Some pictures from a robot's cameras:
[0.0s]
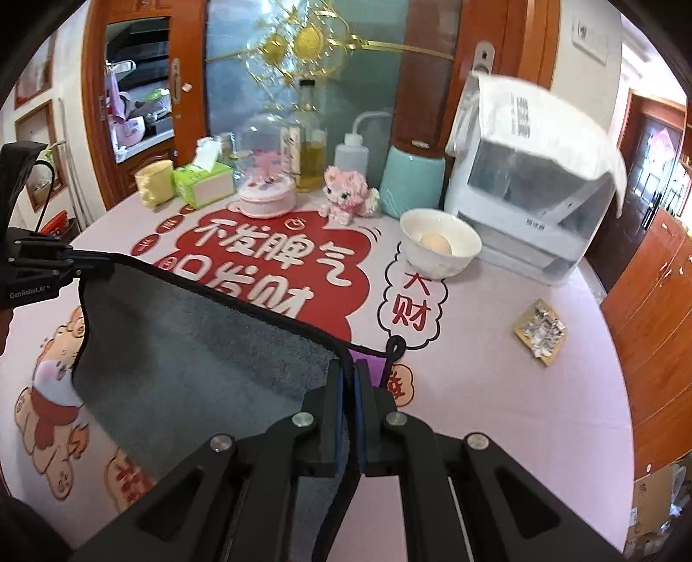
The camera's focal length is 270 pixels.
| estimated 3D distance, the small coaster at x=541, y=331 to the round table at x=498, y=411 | 15.2 cm |
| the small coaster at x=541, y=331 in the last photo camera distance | 29.3 cm |
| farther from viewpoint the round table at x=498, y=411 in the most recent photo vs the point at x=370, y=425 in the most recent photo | The round table at x=498, y=411 in the most recent photo |
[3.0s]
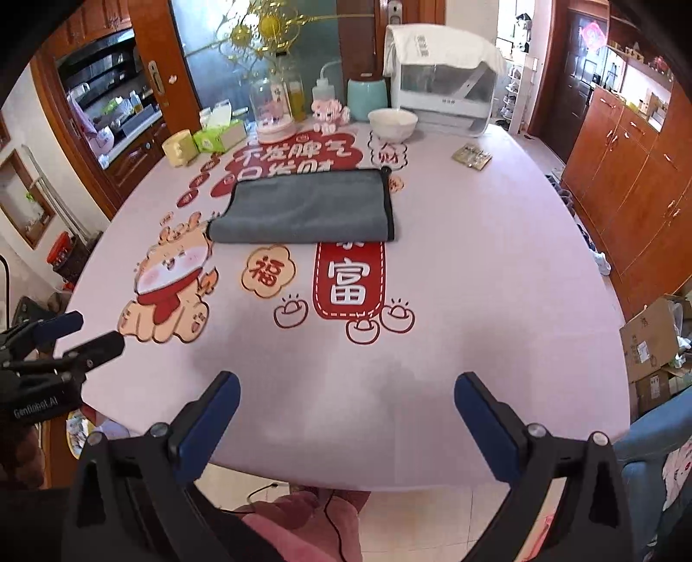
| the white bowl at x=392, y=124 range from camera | 47.0 cm |
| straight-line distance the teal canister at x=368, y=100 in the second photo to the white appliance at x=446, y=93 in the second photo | 20.5 cm |
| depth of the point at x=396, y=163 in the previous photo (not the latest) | 39.4 cm |
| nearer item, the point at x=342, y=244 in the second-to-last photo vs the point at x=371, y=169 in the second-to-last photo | The point at x=342, y=244 in the second-to-last photo |
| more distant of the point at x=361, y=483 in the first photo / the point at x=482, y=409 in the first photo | The point at x=482, y=409 in the first photo |
